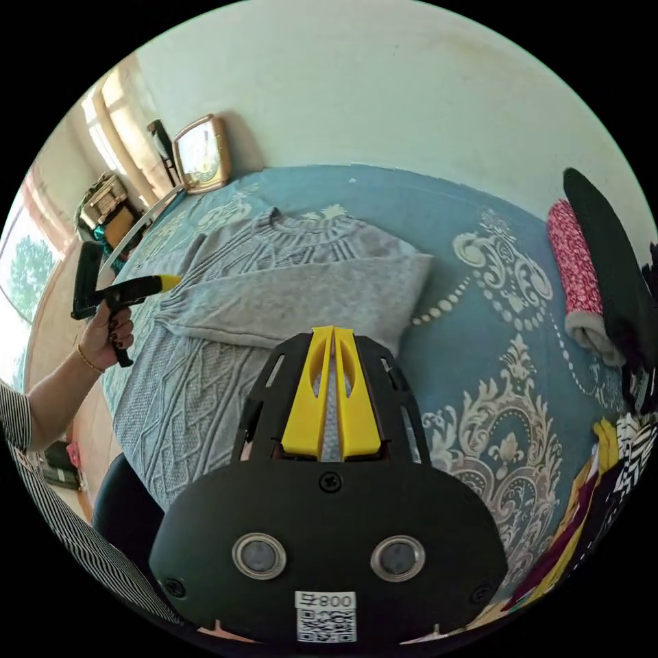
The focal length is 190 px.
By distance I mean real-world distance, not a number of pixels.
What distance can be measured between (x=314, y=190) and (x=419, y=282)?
37.3 centimetres

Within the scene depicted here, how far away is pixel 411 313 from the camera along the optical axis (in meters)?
0.224

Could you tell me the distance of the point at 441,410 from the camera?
7.13 inches

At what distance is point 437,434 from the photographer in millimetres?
171

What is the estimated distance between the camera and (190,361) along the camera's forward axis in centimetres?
24.8

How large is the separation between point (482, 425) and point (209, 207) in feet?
2.899

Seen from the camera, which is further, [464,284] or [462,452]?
[464,284]

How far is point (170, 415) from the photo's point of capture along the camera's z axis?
215mm

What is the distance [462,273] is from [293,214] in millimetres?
355

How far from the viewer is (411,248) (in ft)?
0.892

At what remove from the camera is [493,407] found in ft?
0.547

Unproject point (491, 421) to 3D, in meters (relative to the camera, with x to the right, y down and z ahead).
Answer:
(0.186, 0.101, 0.161)

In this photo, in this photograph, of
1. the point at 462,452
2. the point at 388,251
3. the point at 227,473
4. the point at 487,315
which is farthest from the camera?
the point at 388,251

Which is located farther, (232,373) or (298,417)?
(232,373)

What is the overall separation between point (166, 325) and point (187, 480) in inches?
10.67

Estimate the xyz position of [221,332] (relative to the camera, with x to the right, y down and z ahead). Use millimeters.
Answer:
(-162, -3, 258)

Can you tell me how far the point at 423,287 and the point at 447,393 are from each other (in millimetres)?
146

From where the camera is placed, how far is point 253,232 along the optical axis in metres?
0.346

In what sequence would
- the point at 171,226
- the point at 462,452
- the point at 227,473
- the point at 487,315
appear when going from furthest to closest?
the point at 171,226 → the point at 487,315 → the point at 462,452 → the point at 227,473

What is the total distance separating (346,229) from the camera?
0.302 m

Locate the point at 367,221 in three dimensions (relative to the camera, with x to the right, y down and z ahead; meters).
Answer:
(0.067, -0.211, 0.323)

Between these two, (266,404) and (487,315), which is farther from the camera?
(487,315)

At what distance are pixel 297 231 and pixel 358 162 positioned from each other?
0.369 meters
